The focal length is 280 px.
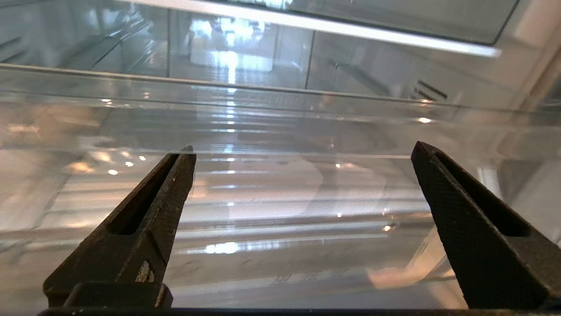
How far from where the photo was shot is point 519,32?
0.876 feet

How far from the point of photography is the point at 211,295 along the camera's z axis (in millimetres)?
248

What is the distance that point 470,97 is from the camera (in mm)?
303

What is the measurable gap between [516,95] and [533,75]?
0.072 feet

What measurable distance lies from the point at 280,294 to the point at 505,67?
1.042ft

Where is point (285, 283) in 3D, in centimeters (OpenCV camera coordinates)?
(0.2, 12.0, 26.9)

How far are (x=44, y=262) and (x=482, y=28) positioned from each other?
1.419ft

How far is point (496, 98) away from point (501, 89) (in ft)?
0.033

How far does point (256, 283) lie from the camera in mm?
262

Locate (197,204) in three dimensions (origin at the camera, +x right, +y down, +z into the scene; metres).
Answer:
(-0.085, 0.046, 0.279)

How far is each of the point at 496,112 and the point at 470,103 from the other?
0.093 ft

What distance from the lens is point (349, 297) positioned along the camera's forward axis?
30.5 cm

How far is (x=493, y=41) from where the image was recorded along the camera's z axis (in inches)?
10.80

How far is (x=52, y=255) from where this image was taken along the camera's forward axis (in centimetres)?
22.6

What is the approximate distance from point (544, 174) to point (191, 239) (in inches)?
13.10

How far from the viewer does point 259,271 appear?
26.6cm

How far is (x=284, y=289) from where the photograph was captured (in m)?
0.271

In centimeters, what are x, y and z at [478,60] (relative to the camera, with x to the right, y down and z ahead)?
(19.8, -9.8, 28.3)
